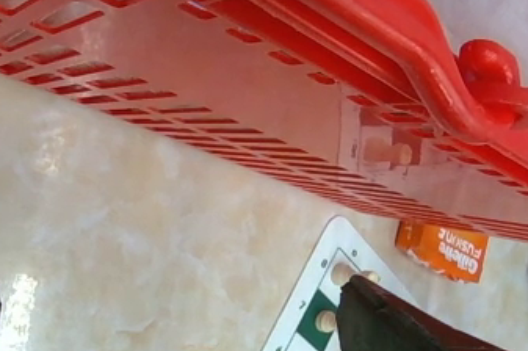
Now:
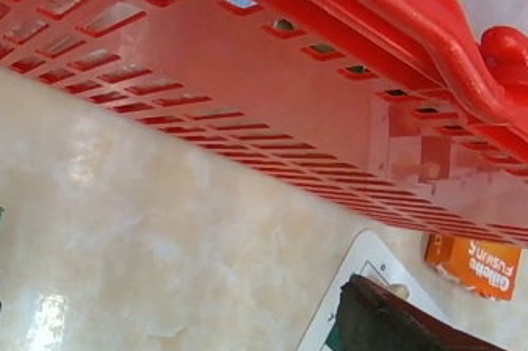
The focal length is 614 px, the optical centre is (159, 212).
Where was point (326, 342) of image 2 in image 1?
[297, 330]
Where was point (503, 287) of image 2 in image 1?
[472, 270]
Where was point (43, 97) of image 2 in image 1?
[2, 88]
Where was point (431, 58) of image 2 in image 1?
[407, 76]
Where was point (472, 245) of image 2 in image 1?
[442, 230]
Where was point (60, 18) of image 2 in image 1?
[12, 13]
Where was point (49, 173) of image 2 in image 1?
[10, 167]
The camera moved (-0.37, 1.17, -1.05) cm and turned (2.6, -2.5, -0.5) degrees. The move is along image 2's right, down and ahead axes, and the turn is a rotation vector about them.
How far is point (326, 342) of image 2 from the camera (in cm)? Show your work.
In image 1: (297, 330)
Lens distortion: small
Corrected for the turn = (297, 330) rotated by (-2.6, 2.5, 0.5) degrees = (326, 362)
Disparity in y = 362 - 342 = 20 px
Pixels from centre = 362 - 212 = 150 px
Depth = (focal length × move down - pixels from centre × move ahead) / disparity = (614 × 1.17 - 150 × (-1.05)) / 20 = (718.38 - (-157.5)) / 20 = 875.88 / 20 = 43.8 cm
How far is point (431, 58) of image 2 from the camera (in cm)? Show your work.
In image 1: (407, 76)
Lens distortion: small
Corrected for the turn = (407, 76) rotated by (-2.6, 2.5, 0.5) degrees = (437, 105)
Disparity in y = 105 - 58 = 47 px
Pixels from centre = 105 - 212 = -107 px
Depth = (focal length × move down - pixels from centre × move ahead) / disparity = (614 × 1.17 - (-107) × (-1.05)) / 47 = (718.38 - 112.35) / 47 = 606.03 / 47 = 12.9 cm
